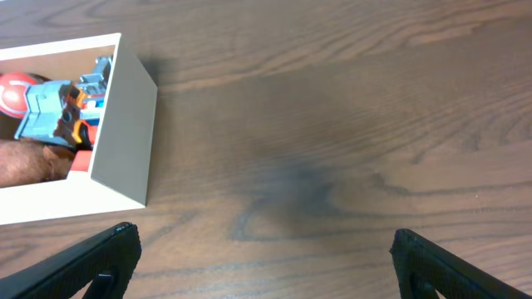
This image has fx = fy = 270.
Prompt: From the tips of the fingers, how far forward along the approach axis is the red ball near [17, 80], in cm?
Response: 25.6 centimeters forward.

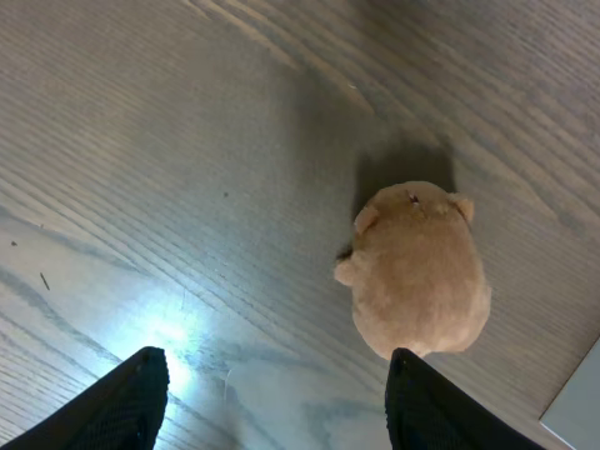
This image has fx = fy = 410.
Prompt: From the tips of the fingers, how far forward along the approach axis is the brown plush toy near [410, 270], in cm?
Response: 11.6 centimeters forward.

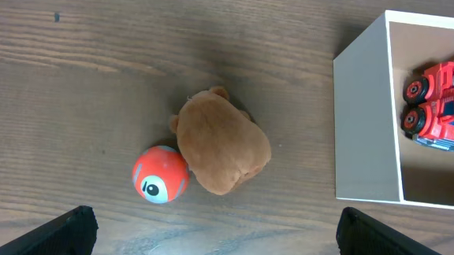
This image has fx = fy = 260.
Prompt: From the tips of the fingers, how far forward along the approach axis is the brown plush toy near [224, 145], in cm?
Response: 12.7 centimeters forward.

